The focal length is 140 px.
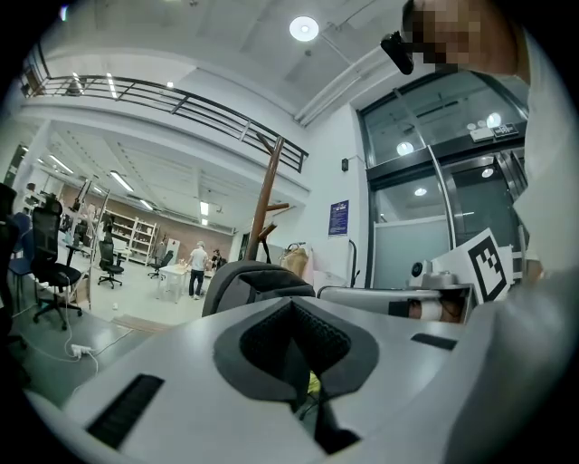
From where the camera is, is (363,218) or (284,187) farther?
(284,187)

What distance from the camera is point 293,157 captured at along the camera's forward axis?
107.82 inches

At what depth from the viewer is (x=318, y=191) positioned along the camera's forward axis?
2260 mm

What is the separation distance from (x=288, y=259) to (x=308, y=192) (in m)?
1.52

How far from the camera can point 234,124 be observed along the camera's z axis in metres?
2.04

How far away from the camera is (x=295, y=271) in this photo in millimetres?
1511

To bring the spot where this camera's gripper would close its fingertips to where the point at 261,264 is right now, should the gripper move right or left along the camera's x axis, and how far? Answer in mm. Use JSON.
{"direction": "left", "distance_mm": 73}

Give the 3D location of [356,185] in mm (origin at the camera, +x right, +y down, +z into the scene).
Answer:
(895, -624, 1658)

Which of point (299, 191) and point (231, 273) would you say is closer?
point (231, 273)

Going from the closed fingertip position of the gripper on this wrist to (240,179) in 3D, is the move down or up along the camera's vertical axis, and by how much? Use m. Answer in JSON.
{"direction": "up", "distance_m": 0.885}

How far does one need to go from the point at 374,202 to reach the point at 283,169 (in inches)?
60.83

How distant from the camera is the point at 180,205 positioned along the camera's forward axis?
4.25m

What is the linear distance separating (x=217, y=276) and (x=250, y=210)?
402.8 cm

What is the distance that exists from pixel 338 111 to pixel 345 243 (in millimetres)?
3048

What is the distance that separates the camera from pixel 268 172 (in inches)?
17.76

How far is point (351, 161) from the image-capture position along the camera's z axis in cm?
180.5

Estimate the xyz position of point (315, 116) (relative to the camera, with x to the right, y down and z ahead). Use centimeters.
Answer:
(64.3, -289.3, 278.5)

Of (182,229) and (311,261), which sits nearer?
(311,261)

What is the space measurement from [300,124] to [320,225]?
2963 mm

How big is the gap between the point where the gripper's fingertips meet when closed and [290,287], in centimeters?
23.7

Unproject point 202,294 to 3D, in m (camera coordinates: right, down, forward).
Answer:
(-2.786, 1.976, 3.718)

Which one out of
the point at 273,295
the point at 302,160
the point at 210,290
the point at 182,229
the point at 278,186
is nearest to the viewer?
the point at 210,290

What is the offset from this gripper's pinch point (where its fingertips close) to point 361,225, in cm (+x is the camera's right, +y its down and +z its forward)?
(86.3, -13.9, 143.4)

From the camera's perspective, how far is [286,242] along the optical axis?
8.891ft

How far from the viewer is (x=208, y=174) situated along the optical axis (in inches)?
94.21

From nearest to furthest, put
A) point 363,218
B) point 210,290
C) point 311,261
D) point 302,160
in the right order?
point 210,290 → point 311,261 → point 363,218 → point 302,160

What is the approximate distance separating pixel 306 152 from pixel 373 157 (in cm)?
147.1
